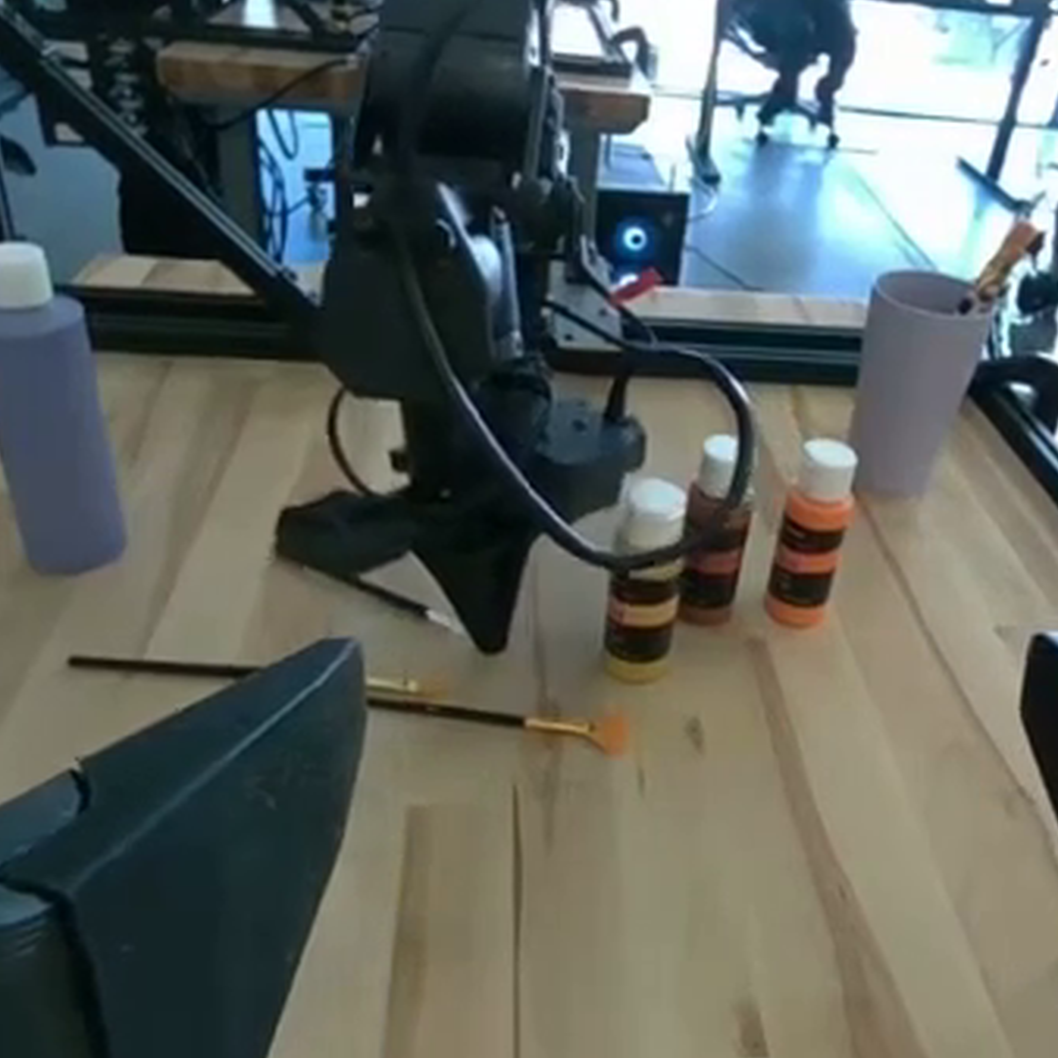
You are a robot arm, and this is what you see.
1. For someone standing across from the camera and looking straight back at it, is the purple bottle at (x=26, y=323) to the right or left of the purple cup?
Right
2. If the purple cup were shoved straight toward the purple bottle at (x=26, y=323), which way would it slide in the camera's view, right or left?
Left
